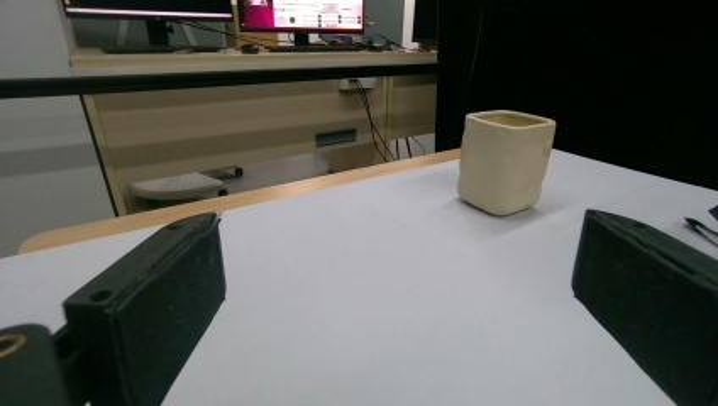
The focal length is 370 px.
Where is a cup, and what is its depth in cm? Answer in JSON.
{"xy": [507, 141], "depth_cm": 39.3}
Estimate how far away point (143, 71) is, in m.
1.160
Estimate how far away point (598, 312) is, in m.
0.087
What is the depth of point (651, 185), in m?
0.536
